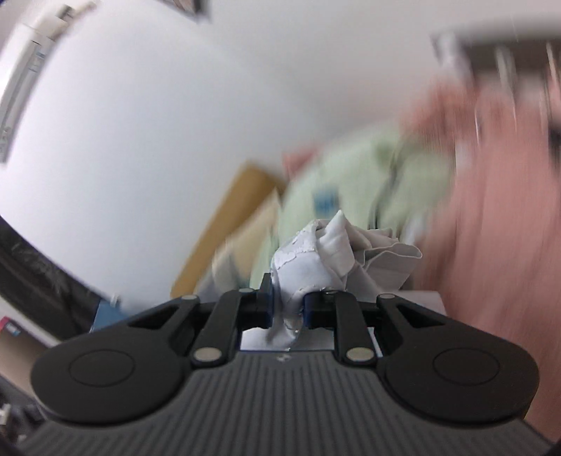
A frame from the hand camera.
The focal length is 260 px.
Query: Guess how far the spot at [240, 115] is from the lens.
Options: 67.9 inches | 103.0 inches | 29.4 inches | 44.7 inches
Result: 44.7 inches
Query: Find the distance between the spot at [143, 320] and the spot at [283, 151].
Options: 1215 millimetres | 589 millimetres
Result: 1215 millimetres
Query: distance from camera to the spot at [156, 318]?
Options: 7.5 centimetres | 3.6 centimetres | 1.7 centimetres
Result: 7.5 centimetres
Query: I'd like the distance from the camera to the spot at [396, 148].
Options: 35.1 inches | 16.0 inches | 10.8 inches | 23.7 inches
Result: 16.0 inches
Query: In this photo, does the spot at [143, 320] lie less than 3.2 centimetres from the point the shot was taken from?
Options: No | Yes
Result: No
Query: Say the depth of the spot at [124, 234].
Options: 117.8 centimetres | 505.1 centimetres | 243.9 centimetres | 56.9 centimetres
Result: 117.8 centimetres
